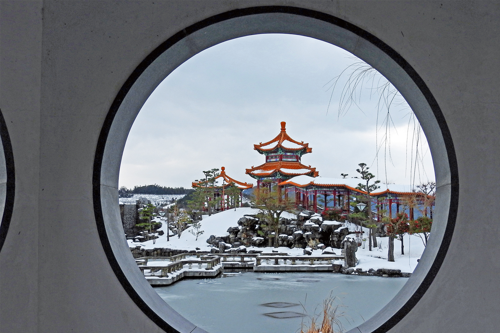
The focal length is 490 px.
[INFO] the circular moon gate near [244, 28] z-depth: 3044 mm
